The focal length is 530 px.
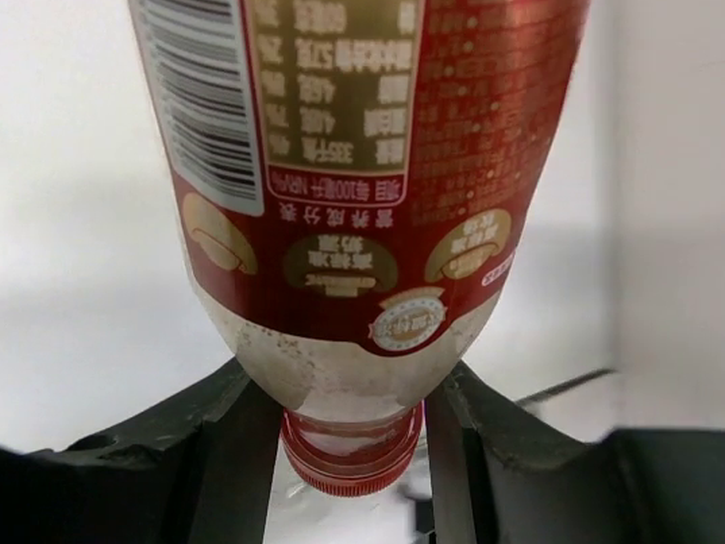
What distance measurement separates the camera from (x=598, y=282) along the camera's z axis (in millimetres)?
703

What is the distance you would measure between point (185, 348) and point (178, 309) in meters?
0.03

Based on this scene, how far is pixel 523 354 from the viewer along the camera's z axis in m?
0.59

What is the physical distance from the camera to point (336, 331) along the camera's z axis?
0.08 meters

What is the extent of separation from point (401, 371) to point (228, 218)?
0.124ft

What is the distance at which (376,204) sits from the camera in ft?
0.23

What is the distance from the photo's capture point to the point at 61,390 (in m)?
0.31

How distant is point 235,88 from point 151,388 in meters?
0.32

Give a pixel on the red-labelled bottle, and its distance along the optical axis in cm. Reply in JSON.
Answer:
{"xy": [348, 126], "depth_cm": 6.3}

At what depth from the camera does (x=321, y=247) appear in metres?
0.07

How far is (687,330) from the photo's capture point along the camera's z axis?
2.155ft

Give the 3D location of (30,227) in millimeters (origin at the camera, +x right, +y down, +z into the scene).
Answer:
(-188, -25, 303)

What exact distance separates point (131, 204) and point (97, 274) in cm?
4.8

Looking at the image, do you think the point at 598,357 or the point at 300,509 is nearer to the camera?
the point at 300,509

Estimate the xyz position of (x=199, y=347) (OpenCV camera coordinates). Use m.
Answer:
(-0.111, 0.052, 0.361)

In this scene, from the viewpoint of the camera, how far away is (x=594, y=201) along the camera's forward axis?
69.9 cm

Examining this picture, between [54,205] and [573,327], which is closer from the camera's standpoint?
[54,205]

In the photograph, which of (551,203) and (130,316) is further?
(551,203)
